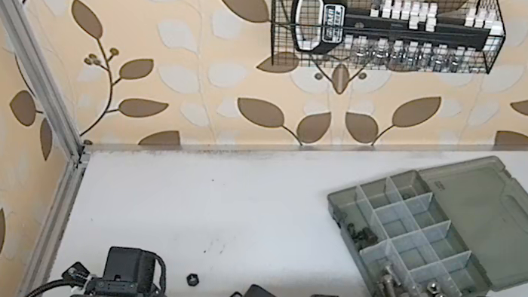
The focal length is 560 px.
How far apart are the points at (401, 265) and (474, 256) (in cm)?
13.6
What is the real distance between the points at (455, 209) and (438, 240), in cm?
9.2
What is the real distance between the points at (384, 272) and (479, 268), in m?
0.169
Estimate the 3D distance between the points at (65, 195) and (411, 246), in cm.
75.1
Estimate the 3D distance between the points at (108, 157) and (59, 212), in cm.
15.7
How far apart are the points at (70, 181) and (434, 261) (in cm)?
81.2
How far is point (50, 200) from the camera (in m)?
1.203
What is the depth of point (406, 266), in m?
0.968
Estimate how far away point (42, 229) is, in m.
1.159
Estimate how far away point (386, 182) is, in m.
1.118
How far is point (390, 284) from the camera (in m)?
0.988
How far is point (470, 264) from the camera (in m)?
1.016
